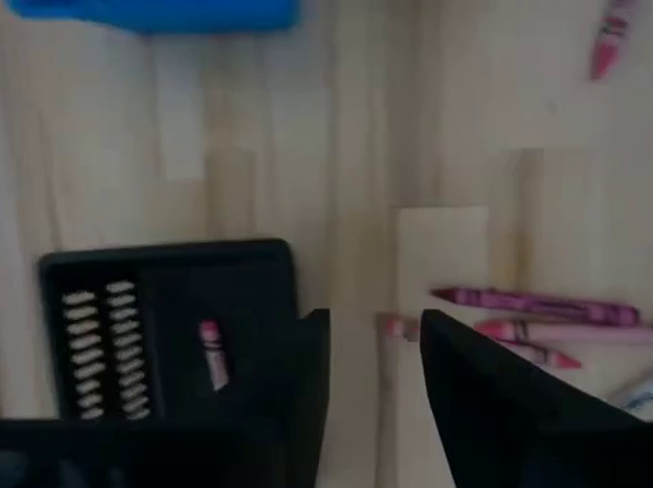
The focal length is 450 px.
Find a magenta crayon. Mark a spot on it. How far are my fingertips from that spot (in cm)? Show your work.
Where the fingertips would meet: pixel (385, 330), depth ≈ 11.0 cm
Magenta crayon: pixel (584, 310), depth ≈ 20.1 cm
Forward = object depth - fingertip depth = 20.1 - 11.0 = 9.1 cm
Right of the fingertips ≈ 9.9 cm
Down from the fingertips ≈ 0.8 cm
Total distance = √(forward² + right² + down²) = √(9.1² + 9.9² + 0.8²) = 13.5 cm
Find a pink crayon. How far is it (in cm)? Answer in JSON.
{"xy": [603, 59], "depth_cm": 18.8}
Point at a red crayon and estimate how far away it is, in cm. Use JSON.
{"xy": [210, 335], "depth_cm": 22.5}
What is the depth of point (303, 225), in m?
0.221
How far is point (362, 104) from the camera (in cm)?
21.0
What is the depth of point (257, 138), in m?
0.219
